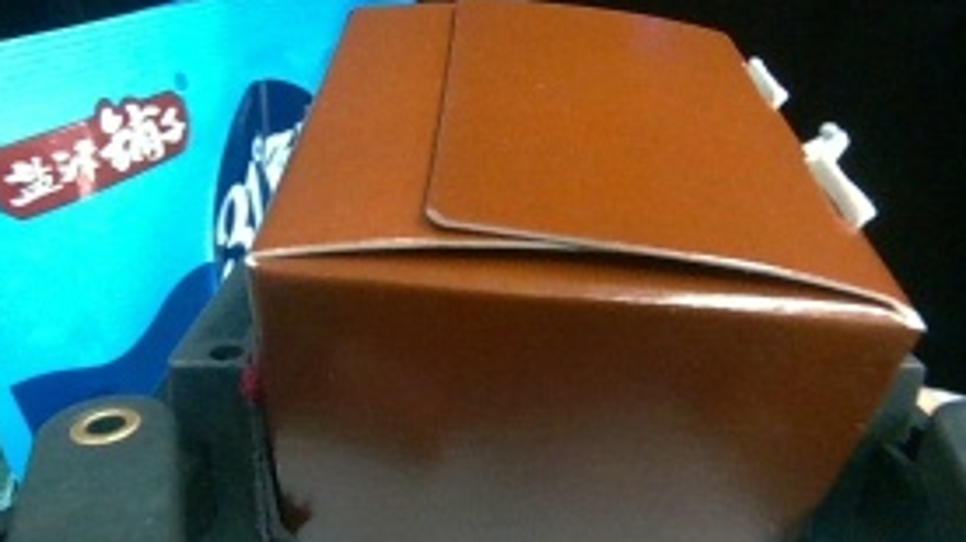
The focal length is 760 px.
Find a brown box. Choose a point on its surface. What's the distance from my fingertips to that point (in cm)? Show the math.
Where the fingertips would meet: at (505, 280), depth ≈ 11.2 cm
Brown box: at (589, 326), depth ≈ 6.2 cm
Forward = object depth - fingertip depth = 6.2 - 11.2 = -5.0 cm
Right of the fingertips ≈ 0.3 cm
Down from the fingertips ≈ 0.3 cm
Distance = sqrt(forward^2 + right^2 + down^2) = sqrt((-5.0)^2 + 0.3^2 + 0.3^2) = 5.0 cm
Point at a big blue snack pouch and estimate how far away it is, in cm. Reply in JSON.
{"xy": [68, 152], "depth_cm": 13.1}
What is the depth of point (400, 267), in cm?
6.1
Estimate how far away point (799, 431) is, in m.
0.068
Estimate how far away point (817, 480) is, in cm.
7.2
